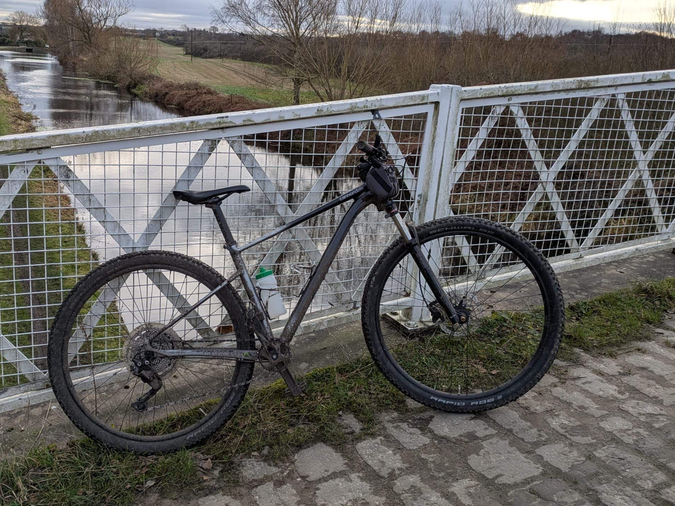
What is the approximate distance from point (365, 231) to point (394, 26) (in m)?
14.6

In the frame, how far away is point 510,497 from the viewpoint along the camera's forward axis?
243 cm

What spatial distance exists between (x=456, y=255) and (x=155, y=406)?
210cm

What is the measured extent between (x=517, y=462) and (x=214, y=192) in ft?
5.59

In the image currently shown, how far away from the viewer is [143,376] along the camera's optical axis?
8.71 feet

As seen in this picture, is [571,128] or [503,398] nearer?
[503,398]

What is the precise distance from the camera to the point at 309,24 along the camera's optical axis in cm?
1820

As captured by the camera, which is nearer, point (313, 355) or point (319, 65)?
point (313, 355)

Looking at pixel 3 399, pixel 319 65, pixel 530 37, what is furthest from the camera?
pixel 319 65

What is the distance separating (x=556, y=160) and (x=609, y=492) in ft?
7.21

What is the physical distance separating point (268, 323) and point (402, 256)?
0.72m

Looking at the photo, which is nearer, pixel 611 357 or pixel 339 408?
pixel 339 408

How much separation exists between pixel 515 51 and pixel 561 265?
11.0 metres

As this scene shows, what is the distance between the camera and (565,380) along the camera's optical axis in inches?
133

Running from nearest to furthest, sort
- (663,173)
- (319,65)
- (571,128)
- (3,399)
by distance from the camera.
(3,399)
(571,128)
(663,173)
(319,65)

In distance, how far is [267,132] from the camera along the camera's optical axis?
118 inches

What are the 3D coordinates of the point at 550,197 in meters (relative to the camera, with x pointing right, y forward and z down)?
(1.37, 4.09, -0.36)

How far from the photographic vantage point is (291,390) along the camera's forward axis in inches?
114

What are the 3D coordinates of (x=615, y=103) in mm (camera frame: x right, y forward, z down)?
(2165, 4945, -1164)

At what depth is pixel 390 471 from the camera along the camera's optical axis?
8.47 feet

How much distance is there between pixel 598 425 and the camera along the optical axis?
2962 millimetres

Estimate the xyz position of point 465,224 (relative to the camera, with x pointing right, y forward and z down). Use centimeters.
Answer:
(61, 301, -14)

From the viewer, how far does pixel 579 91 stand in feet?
12.8
